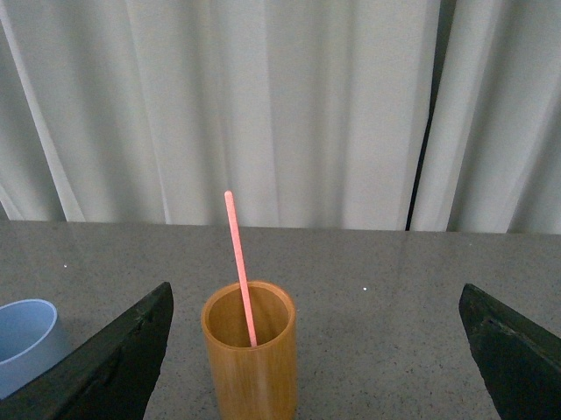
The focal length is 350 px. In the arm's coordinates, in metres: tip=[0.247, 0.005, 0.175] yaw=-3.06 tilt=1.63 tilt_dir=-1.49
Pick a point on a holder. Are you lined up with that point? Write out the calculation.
Holder: pixel (250, 359)
Spot straight below the gripper: below the picture
Offset right in the picture ~ -0.035 m
Offset up in the picture ~ 0.107 m
Picture right, in the arm's axes = (cos(yaw), sin(yaw)) = (cos(-3.06), sin(-3.06)) = (-0.997, -0.082)
Picture up, in the arm's axes = (-sin(yaw), cos(yaw)) = (0.082, -0.997)
Move = offset right * picture right + offset up * picture up = -0.035 * (-0.997, -0.082) + 0.107 * (0.082, -0.997) = (0.044, -0.104) m
Target = tip + move = (0.247, 0.005) + (0.044, -0.104) = (0.291, -0.099) m
Length of the move = sqrt(0.044**2 + (-0.104)**2) = 0.113 m
Lined up (within 0.02 m)? 0.113 >= 0.02, so no
